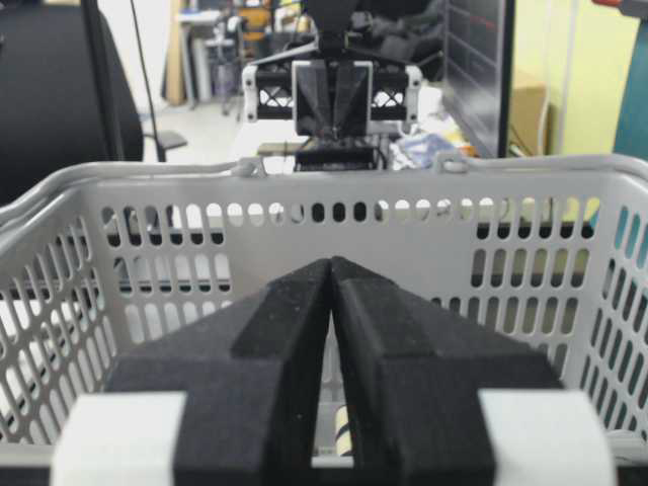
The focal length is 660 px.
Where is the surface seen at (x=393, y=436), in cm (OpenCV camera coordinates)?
(0.9, 2.2, 7.8)

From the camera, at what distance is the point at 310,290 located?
0.402ft

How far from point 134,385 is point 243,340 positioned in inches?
0.70

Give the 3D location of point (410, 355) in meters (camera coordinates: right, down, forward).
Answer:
(0.012, 0.014, 0.087)

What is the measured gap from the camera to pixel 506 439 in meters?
0.073

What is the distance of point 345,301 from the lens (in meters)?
0.120

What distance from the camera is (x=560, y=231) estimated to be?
0.505 metres

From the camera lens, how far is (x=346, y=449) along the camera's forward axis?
1.184ft

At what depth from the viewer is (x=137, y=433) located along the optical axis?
7.4 cm

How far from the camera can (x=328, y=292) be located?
0.139 metres

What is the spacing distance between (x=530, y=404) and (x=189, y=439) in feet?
0.131

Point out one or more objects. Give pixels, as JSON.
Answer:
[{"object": "basket", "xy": [405, 233]}]

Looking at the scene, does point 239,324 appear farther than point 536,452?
Yes

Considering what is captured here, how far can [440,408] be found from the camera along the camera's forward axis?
7.8cm

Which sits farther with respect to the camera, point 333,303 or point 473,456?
point 333,303

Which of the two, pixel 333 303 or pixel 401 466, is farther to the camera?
pixel 333 303
